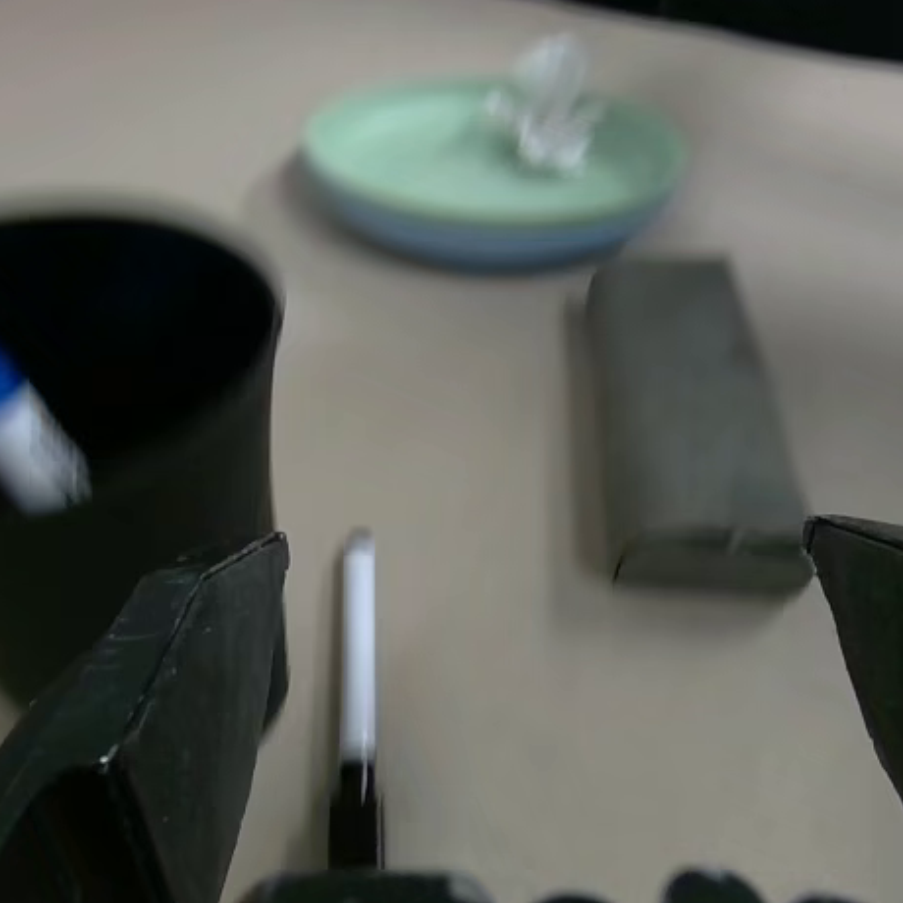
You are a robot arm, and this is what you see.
[INFO] the grey case width (real) (cm): 6.0
[INFO] the white tissue est. width (cm): 5.7
[INFO] the grey case vs the white tissue closest: grey case
